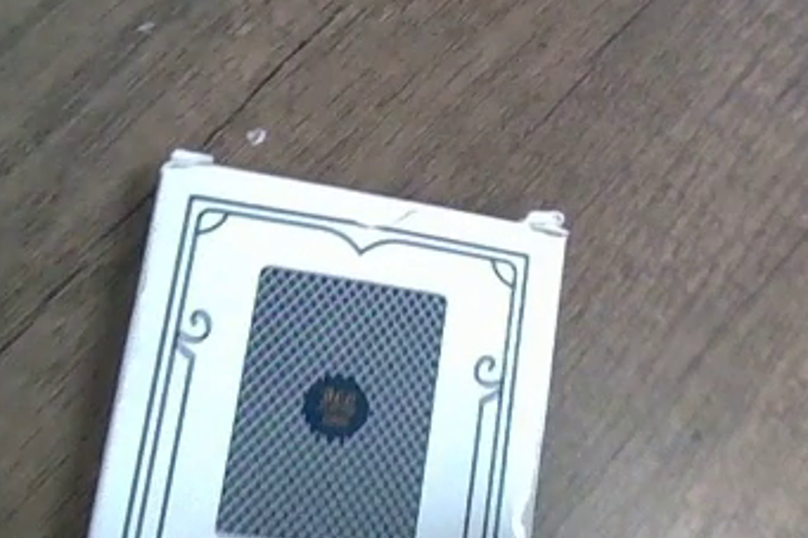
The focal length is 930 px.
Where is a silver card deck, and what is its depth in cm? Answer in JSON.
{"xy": [325, 484], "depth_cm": 13.8}
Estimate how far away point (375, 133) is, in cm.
16.8
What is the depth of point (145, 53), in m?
0.162
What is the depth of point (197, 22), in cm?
16.4
